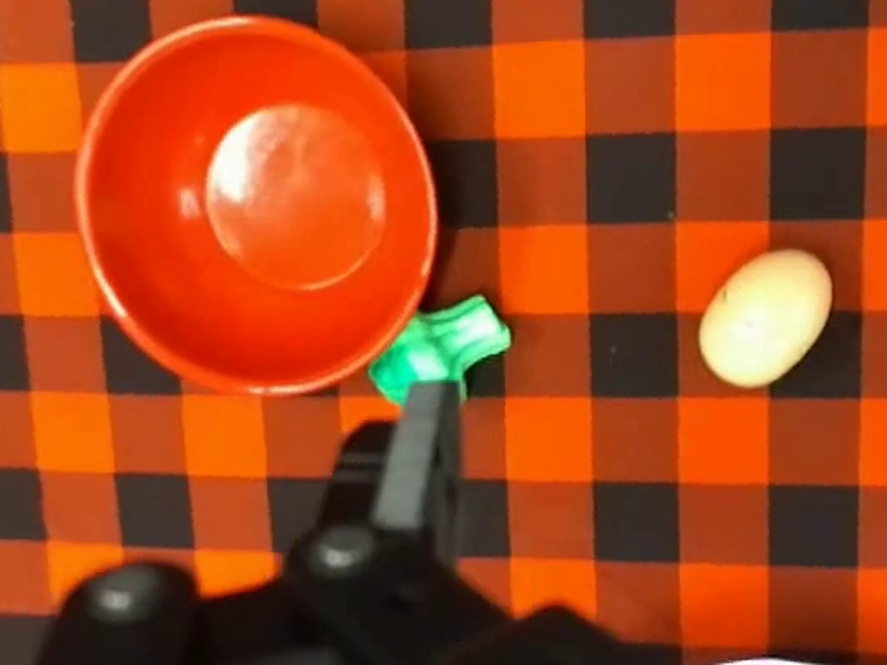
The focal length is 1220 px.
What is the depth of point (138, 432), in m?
0.608
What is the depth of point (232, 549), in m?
0.611
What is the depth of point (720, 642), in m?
0.569
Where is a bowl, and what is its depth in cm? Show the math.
Position in the image: (257, 206)
Opposite edges: (203, 24), (310, 390)
Apparent size = √((310 − 203)² + (390 − 24)²) = 381 px
Actual size ≈ 16.1 cm
Distance from the camera = focal length × actual size ÷ apparent size = 1220 × 16.1 ÷ 381 = 51.6 cm
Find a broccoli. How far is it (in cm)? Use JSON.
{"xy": [438, 342], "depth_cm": 54.2}
